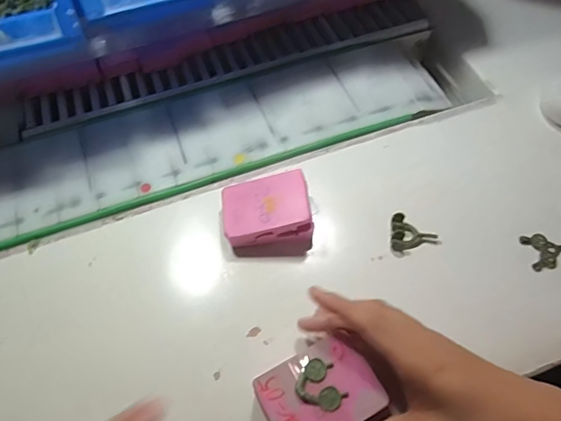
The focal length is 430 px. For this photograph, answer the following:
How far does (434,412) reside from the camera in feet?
0.899

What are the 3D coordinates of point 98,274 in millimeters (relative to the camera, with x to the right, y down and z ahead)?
(-164, 58, 385)

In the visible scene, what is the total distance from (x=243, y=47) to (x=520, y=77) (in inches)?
12.60

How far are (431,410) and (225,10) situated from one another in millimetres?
367

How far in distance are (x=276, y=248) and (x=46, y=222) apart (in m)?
0.217

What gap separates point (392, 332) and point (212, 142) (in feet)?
0.871

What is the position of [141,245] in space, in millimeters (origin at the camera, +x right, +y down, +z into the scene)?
(-129, 33, 399)

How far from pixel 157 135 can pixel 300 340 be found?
0.834 ft

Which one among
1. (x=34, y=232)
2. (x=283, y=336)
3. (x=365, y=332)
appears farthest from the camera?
(x=34, y=232)

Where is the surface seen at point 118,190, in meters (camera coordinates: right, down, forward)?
(-0.159, -0.020, 0.421)

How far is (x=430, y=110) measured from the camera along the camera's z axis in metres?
0.480

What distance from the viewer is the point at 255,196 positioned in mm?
389

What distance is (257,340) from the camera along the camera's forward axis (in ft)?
1.160

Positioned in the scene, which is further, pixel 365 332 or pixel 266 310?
pixel 266 310

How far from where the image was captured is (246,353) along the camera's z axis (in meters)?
0.348

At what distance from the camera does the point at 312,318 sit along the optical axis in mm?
338

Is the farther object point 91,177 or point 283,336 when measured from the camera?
point 91,177

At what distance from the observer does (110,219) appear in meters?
0.413

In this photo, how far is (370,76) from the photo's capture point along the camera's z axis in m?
0.501

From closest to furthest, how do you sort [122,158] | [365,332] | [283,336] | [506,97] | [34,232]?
[365,332] → [283,336] → [34,232] → [122,158] → [506,97]

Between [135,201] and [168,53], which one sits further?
[168,53]

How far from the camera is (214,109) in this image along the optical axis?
0.476m

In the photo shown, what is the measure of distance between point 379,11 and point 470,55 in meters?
0.132
